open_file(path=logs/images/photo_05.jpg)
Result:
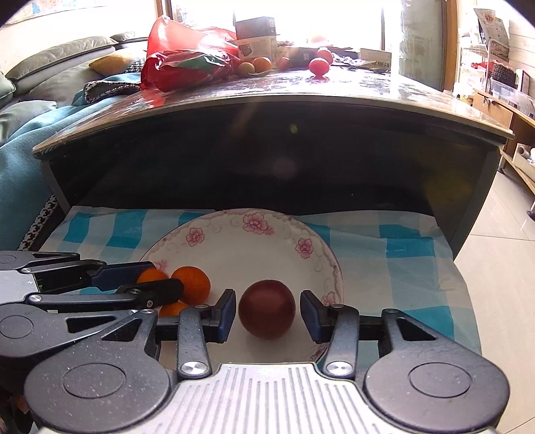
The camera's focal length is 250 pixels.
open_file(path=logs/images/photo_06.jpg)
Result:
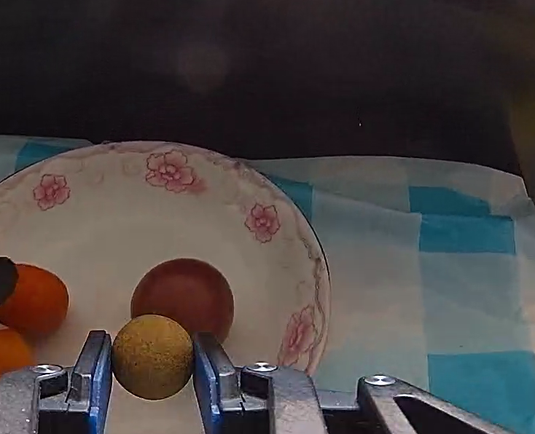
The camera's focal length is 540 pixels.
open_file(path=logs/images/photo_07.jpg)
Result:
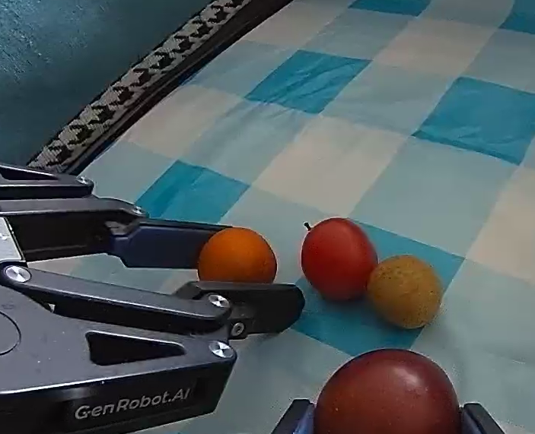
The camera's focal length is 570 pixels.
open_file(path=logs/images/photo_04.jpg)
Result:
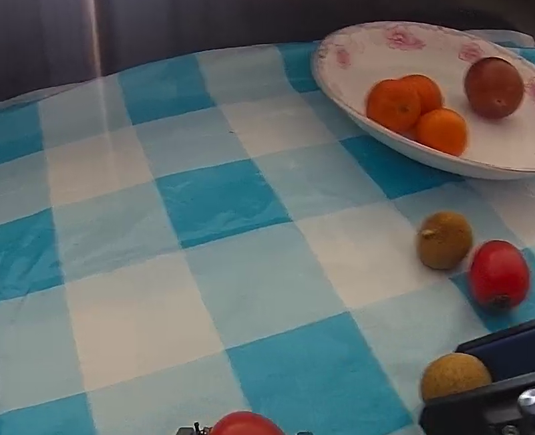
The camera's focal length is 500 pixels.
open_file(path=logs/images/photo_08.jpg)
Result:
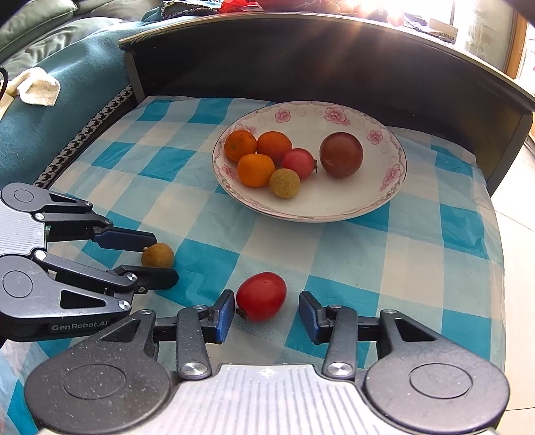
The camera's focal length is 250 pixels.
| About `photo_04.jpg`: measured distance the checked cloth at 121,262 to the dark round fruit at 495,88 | 24.5 cm |
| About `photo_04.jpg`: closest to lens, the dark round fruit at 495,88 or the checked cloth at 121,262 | the checked cloth |
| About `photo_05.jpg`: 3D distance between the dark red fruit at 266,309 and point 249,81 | 24.8 cm |
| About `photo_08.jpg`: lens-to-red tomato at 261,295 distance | 12.9 cm |
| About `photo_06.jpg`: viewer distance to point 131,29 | 24.3 cm |
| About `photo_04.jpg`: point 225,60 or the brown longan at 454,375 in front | the brown longan at 454,375 |
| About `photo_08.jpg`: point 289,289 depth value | 17.0 cm |
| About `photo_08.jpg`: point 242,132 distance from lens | 20.9 cm |
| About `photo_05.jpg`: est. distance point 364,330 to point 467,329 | 15.2 cm |
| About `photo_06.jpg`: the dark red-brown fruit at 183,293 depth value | 19.3 cm |
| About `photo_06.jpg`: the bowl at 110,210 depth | 25.8 cm |
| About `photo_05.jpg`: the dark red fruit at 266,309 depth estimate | 12.7 cm |
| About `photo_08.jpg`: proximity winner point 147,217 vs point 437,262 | point 437,262 |
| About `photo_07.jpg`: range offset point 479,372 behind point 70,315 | 2.7 cm |
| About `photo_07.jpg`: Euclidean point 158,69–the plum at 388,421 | 29.3 cm |
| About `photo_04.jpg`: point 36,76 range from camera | 30.6 cm |
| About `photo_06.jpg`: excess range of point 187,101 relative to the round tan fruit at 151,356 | 15.2 cm |
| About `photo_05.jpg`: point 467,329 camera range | 14.9 cm |
